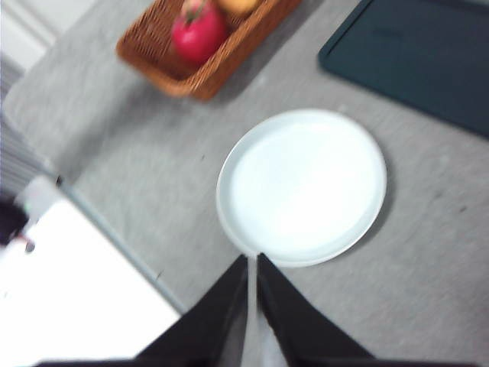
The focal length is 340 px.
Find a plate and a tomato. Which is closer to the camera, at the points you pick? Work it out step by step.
Plate: at (302, 180), depth ≈ 38.9 cm
Tomato: at (199, 30), depth ≈ 45.4 cm
Comparison: 38.9 < 45.4
Closer to the camera: plate
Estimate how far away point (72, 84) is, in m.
0.623
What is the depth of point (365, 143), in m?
0.371
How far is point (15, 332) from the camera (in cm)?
44.3
